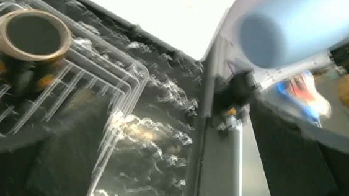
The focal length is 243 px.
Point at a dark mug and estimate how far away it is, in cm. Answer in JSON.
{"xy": [33, 35], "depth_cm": 39.4}
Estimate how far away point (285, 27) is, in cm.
18.8
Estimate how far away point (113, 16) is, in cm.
68.4
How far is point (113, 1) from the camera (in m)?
0.676
